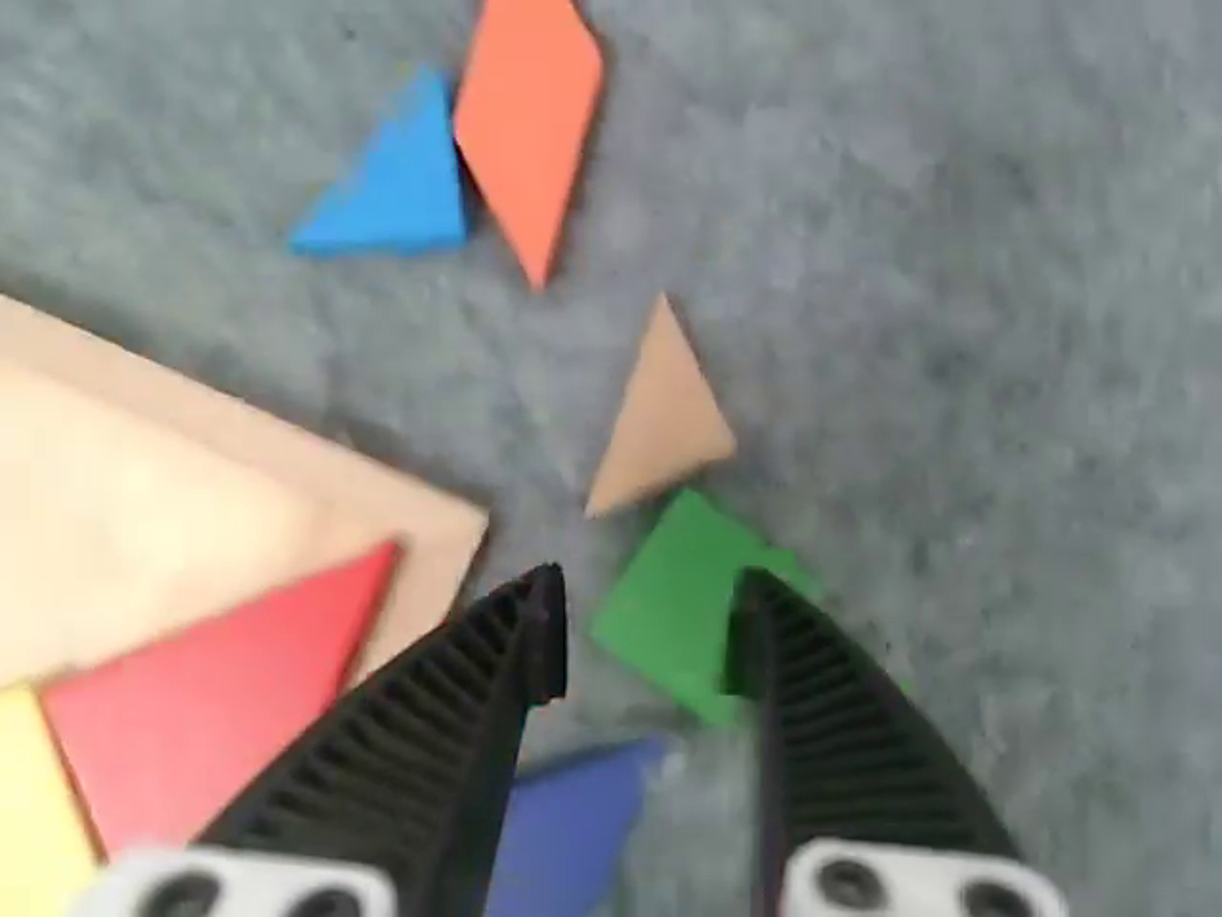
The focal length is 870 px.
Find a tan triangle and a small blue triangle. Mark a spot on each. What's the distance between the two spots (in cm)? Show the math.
Tan triangle: pixel (657, 417), depth ≈ 18.5 cm
Small blue triangle: pixel (398, 184), depth ≈ 18.1 cm
Difference in the image plane ≈ 7.3 cm
Depth difference = 18.5 - 18.1 = 0.4 cm
Distance = √(difference in the image plane² + depth difference²) = √(7.3² + 0.4²) = 7.3 cm
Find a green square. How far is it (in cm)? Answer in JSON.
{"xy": [674, 606], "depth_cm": 18.1}
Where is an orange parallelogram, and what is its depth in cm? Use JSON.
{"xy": [527, 121], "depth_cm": 18.3}
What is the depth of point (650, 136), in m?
0.192
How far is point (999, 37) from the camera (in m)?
0.203
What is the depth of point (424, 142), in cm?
18.1
